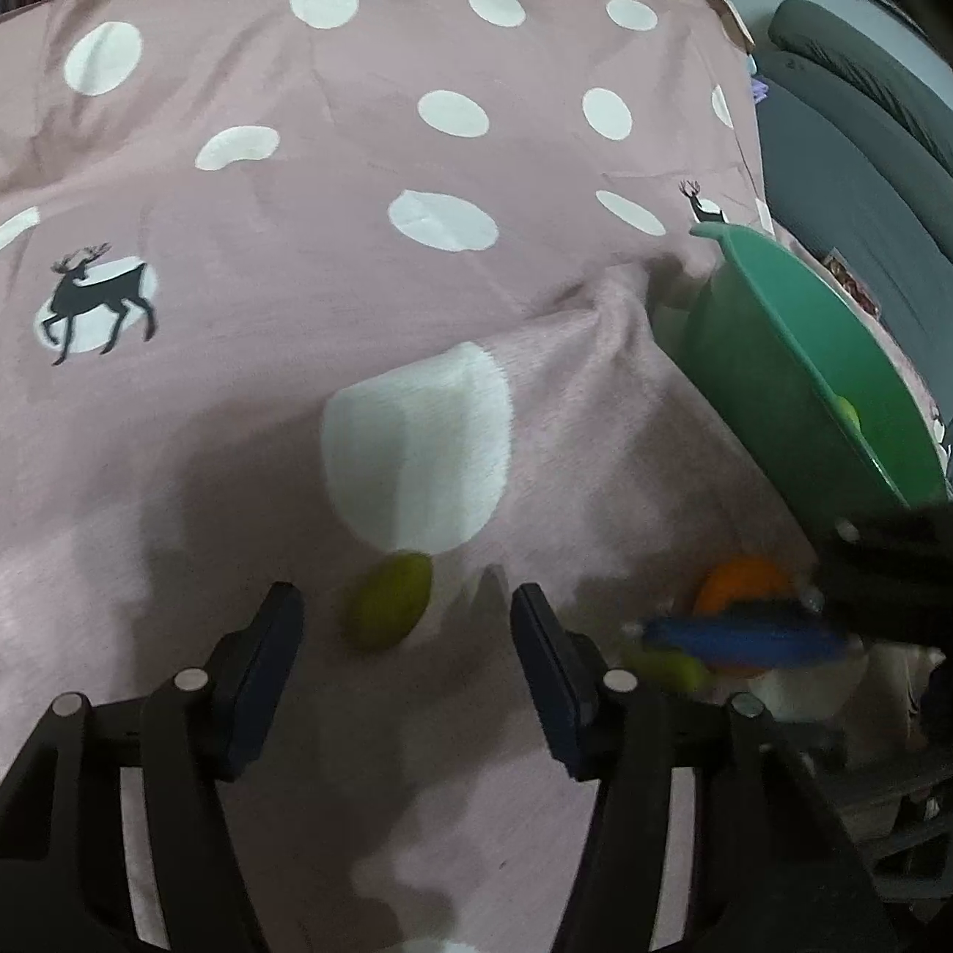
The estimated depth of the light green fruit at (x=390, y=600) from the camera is 118 mm.
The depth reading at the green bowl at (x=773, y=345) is 121 mm.
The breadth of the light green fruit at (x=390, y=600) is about 19 mm.
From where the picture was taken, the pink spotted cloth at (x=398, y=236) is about 222 mm away.
